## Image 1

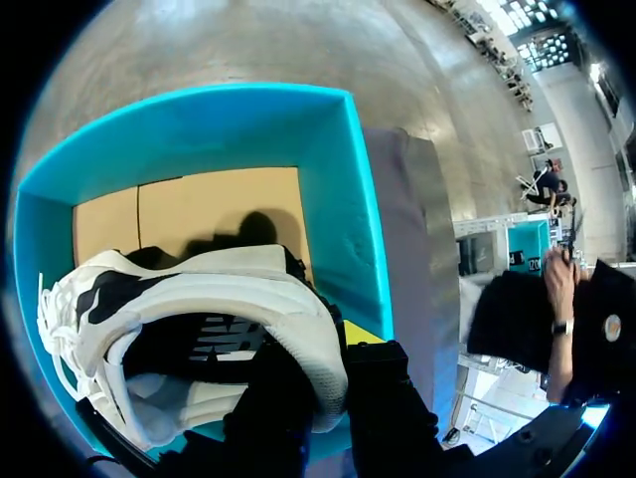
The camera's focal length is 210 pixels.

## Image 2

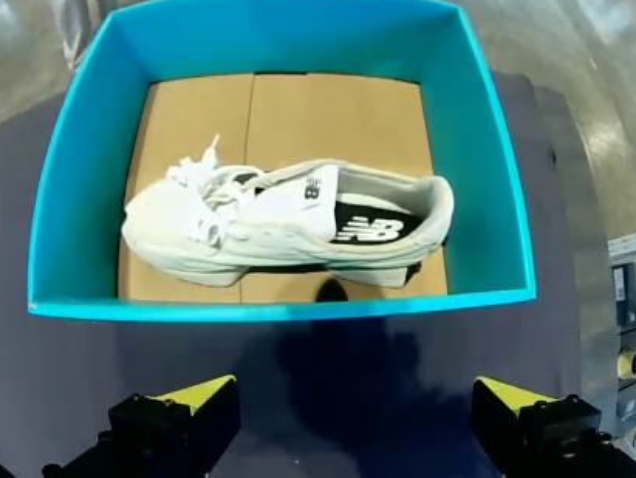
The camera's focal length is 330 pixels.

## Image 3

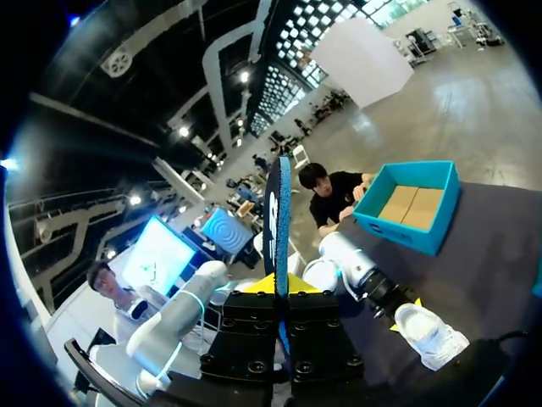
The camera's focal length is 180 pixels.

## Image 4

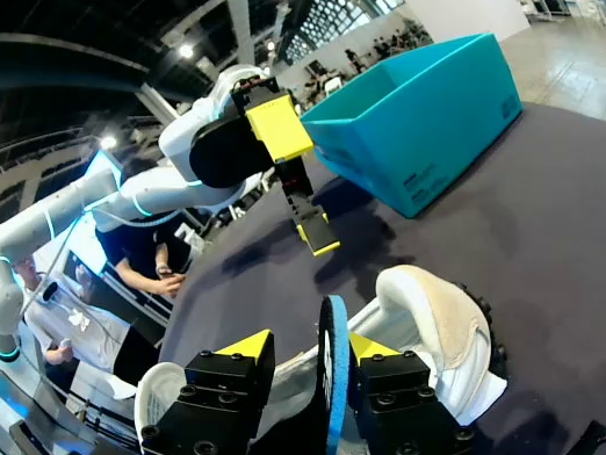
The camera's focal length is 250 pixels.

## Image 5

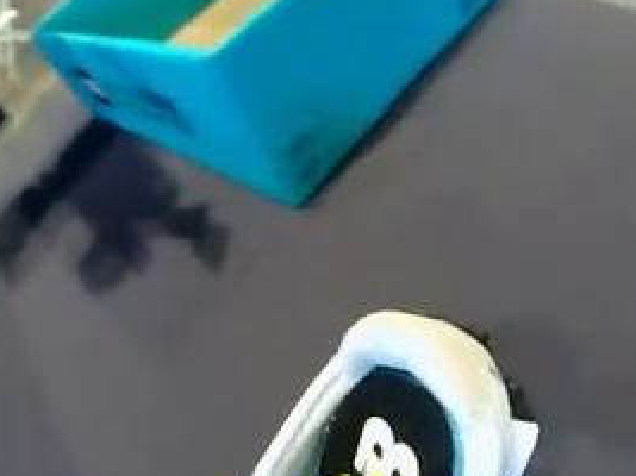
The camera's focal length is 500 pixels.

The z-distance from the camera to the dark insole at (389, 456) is 169 millimetres.
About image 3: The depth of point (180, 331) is 304 millimetres.
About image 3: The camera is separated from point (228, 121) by 6435 millimetres.
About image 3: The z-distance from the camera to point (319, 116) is 6444 millimetres.
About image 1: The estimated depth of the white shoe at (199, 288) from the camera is 70 millimetres.
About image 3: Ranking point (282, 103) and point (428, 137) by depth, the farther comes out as point (282, 103).
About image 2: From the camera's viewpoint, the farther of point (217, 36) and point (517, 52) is point (517, 52).
